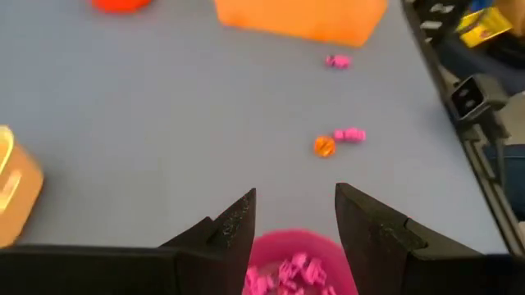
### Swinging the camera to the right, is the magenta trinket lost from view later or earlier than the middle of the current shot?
Later.

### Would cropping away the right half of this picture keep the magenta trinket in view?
No.

